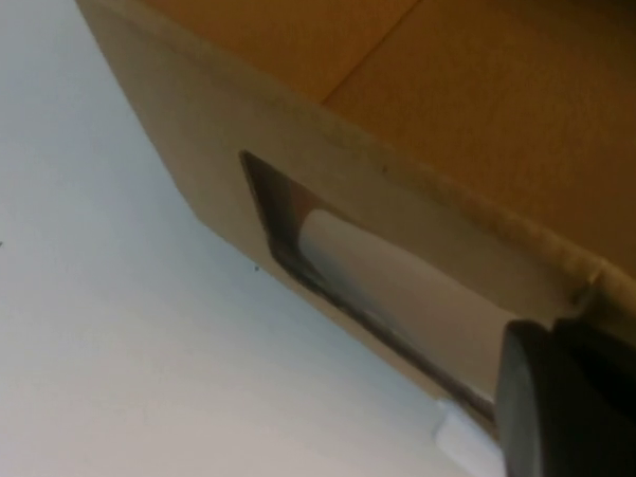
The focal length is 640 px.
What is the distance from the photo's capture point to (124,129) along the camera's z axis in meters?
0.49

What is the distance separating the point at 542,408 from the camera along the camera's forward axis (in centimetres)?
8.8

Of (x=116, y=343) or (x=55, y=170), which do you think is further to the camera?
(x=55, y=170)

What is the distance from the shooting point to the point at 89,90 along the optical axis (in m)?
0.51

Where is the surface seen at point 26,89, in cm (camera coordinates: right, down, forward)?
(-23.4, -12.0, 51.5)

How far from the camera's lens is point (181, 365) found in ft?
1.28

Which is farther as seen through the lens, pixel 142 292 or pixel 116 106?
pixel 116 106

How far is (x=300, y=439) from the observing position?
0.36 metres

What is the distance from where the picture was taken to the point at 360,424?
0.37m

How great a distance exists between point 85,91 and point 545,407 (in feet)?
1.63

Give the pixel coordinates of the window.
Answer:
[376,282]

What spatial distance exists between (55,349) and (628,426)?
376 mm

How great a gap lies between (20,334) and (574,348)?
37.9cm

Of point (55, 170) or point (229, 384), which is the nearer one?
point (229, 384)

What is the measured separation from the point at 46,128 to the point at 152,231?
0.441 ft

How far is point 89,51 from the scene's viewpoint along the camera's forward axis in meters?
0.54

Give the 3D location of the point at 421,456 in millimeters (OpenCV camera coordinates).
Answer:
(58, 122, 360)

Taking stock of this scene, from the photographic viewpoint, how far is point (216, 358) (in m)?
0.39
